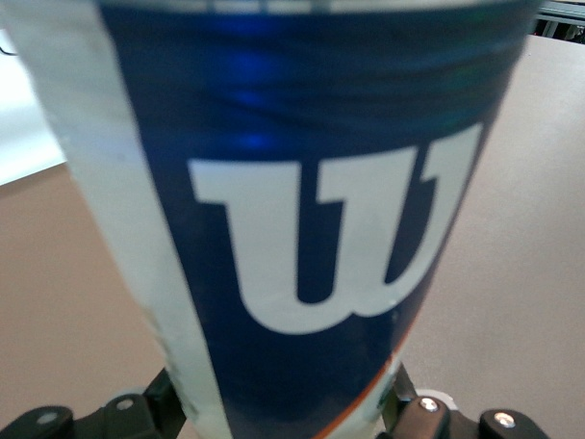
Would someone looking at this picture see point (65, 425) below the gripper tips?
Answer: Yes
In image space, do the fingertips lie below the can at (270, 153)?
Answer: Yes
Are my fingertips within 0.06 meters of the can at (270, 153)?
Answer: No
